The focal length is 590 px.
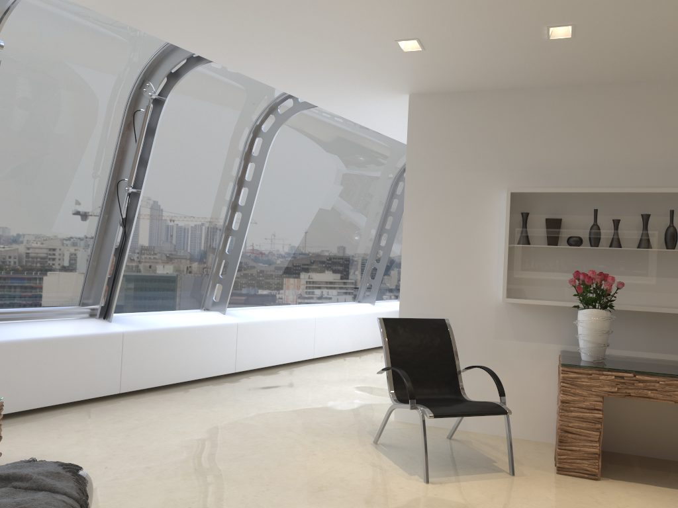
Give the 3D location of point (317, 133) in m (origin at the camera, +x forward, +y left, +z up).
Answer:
(7.51, 0.28, 1.54)

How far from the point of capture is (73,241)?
5.39 meters

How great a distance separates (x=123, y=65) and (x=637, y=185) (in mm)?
4385

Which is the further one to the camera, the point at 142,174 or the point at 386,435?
the point at 142,174

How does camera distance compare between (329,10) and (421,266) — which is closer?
(329,10)

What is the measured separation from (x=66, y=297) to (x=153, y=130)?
69.7 inches

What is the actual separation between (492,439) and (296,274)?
4.19 meters

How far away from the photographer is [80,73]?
492cm

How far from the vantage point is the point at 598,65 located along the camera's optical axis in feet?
14.1

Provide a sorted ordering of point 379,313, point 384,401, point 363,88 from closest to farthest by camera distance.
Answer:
point 363,88 < point 384,401 < point 379,313

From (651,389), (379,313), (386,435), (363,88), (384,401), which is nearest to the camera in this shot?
(651,389)

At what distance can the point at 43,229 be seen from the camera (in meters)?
5.12

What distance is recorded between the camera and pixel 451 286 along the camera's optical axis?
505 centimetres

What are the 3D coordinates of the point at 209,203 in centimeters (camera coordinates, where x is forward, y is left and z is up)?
(658, 145, 57)

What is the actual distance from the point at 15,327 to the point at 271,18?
3299mm

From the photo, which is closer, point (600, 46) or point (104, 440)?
point (600, 46)

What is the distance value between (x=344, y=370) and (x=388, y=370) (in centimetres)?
322

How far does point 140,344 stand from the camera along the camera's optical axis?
5660mm

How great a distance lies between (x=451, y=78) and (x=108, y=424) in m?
3.90

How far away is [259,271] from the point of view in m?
7.65

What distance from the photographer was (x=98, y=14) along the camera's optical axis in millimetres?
4544

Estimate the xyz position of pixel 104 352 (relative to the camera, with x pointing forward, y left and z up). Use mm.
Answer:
(5336, 2133, -899)

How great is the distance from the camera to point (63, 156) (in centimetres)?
506
